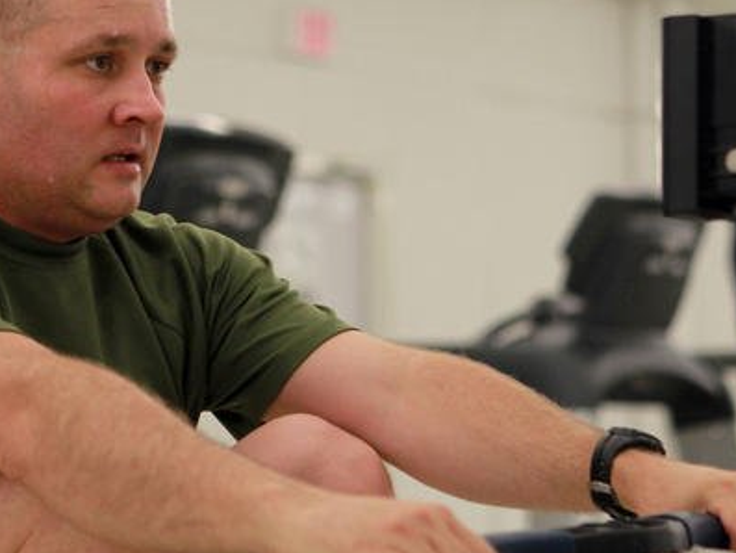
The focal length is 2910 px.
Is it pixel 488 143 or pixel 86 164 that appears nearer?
pixel 86 164

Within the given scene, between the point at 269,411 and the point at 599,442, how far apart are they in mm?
416

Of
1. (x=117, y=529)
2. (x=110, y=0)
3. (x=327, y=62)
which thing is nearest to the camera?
(x=117, y=529)

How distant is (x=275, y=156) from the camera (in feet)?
21.4

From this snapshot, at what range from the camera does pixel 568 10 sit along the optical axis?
12341mm

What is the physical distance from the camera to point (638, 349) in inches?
307

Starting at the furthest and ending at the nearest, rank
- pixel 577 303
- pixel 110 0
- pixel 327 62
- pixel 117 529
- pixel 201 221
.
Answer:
pixel 327 62 → pixel 577 303 → pixel 201 221 → pixel 110 0 → pixel 117 529

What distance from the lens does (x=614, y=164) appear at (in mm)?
12627

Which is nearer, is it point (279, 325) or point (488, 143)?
point (279, 325)

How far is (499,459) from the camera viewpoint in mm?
2818

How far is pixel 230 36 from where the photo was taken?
1033 centimetres

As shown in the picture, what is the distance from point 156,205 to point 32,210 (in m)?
3.57

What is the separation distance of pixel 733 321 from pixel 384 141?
106 inches

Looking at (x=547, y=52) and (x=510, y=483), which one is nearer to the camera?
(x=510, y=483)

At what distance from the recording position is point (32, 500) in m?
2.48

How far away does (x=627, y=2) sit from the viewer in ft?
41.9

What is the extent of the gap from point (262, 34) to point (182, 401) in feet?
24.8

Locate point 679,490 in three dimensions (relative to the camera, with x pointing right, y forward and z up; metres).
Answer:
(0.27, 2.56, -0.19)

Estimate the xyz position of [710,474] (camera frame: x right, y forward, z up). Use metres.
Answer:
(0.30, 2.54, -0.17)

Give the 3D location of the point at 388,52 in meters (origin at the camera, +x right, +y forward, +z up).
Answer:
(0.08, 11.15, 0.86)

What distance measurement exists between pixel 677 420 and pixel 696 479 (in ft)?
19.3

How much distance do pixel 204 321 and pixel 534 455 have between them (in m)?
0.41

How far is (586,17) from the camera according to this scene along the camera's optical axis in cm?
1248
